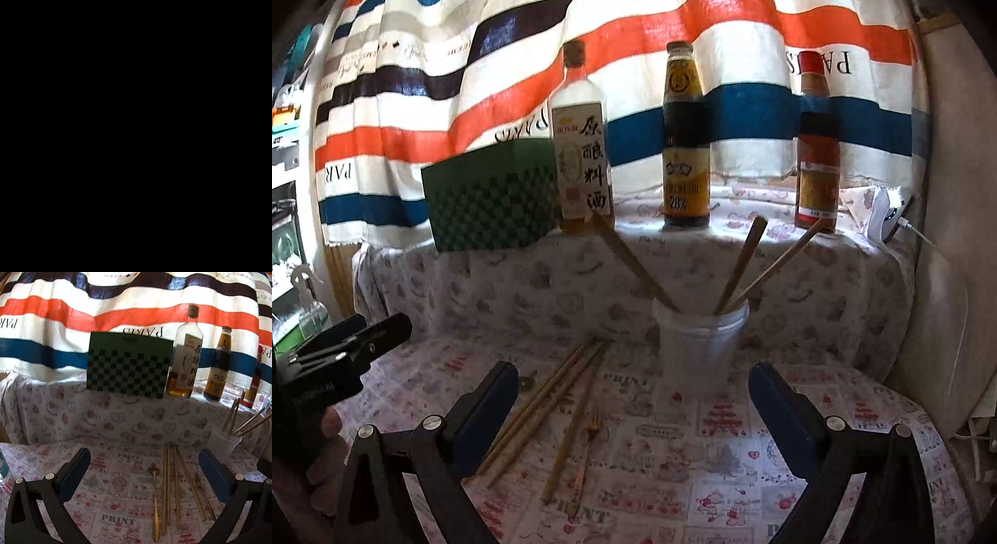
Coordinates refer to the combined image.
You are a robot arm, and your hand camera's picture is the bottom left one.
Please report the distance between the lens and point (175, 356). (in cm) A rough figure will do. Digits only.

29

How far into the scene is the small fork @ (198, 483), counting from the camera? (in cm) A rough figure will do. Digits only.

23

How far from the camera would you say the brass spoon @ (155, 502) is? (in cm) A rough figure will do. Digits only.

18

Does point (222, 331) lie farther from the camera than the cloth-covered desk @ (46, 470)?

yes

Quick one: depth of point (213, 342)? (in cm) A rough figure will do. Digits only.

30

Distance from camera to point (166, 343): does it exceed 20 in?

no

